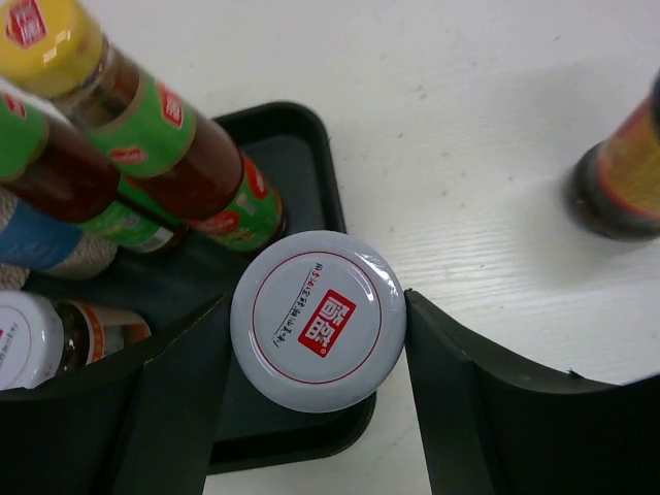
what depth is the short silver-lidded jar seen at x=319, y=325 at
[millimeters] Roughly is fine. Tell me briefly.
Estimated at 136 millimeters.
Let me check the distance from the surface at x=153, y=256 to the surface at x=354, y=395. [millimeters] Roughly is fine. Tell me briefly.
Roughly 233 millimeters in a straight line.
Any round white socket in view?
No
How far is the surface at x=202, y=409 from where the picture was taken (millimeters)? Roughly is fine. Tell me briefly.
It's about 111 millimeters away.
